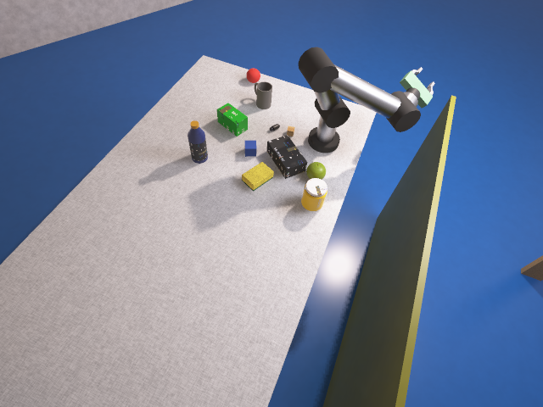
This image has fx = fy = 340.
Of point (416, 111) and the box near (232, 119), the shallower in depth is point (416, 111).
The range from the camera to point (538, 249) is 2.20 m.
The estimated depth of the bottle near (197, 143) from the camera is 1.28 m.
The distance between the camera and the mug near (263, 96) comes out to 1.52 m.
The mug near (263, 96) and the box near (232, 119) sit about 0.20 m from each other.
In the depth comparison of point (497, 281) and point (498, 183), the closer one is point (497, 281).
